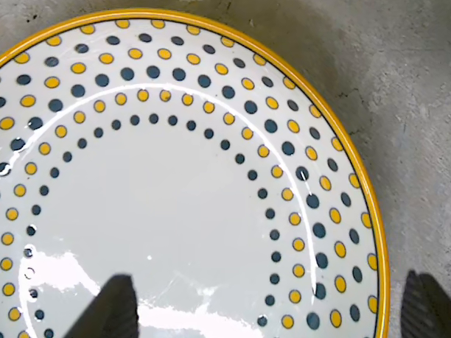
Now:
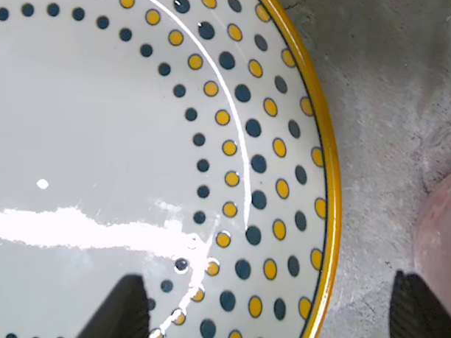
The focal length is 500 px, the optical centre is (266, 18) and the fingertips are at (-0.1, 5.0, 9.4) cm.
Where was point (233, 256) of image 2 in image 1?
[295, 337]
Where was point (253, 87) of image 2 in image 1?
[322, 197]
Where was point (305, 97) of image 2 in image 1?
[365, 212]
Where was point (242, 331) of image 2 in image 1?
out of view
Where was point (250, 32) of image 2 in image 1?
[324, 155]
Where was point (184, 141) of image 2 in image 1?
[262, 234]
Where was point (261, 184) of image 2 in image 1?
[322, 278]
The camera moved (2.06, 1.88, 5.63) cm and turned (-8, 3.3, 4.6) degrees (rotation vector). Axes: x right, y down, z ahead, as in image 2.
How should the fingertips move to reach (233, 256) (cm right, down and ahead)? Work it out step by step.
Same point in image 1: (295, 337)
Lens distortion: small
With the camera's turn undone = (295, 337) rotated by (8, -3.3, -4.6) degrees = (286, 244)
Disparity in x = 286 − 233 = 53 px
Pixels from centre = 286 − 266 = 20 px
Depth = (focal length × move right − pixels from centre × move ahead) ÷ disparity = (500 × 2.06 − 20 × 5.63) ÷ 53 = (1030 − 112.6) ÷ 53 = 917.4 ÷ 53 = 17.3 cm
Right of the camera ≈ -1.2 cm
Down from the camera ≈ 7.7 cm
Offset = (right, down, depth) − fingertips = (-1.2, 7.7, 17.3) − (-0.1, 5.0, 9.4) = (-1.1, 2.7, 7.9) cm
Would the fingertips close on that exact spot? no
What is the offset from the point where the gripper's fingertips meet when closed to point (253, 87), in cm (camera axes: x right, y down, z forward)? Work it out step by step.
Same point in image 1: (322, 197)
Lens distortion: small
With the camera's turn undone = (322, 197) rotated by (8, -3.3, -4.6) degrees = (302, 117)
Disparity in x = 302 − 253 = 49 px
Pixels from centre = 302 − 266 = 36 px
Depth = (focal length × move right − pixels from centre × move ahead) ÷ disparity = (500 × 2.06 − 36 × 5.63) ÷ 49 = (1030 − 202.68) ÷ 49 = 827.32 ÷ 49 = 16.9 cm
Right of the camera = (x − centre x) × depth ÷ focal length = (253 − 266) × 16.9 ÷ 500 = -0.4 cm
Down from the camera = (y − centre y) × depth ÷ focal length = (87 − 18) × 16.9 ÷ 500 = 2.3 cm
Offset = (right, down, depth) − fingertips = (-0.4, 2.3, 16.9) − (-0.1, 5.0, 9.4) = (-0.3, -2.7, 7.5) cm
Would the fingertips close on that exact spot? no
